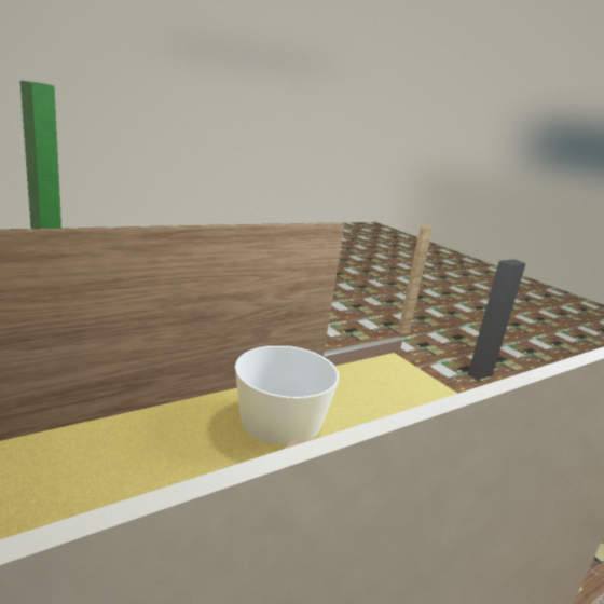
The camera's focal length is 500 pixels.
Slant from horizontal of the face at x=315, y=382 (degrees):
81
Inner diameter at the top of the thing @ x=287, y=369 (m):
0.224
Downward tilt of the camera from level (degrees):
21
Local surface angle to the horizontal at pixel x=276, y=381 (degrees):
80
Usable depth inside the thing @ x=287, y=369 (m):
0.126
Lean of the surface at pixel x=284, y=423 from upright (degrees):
10
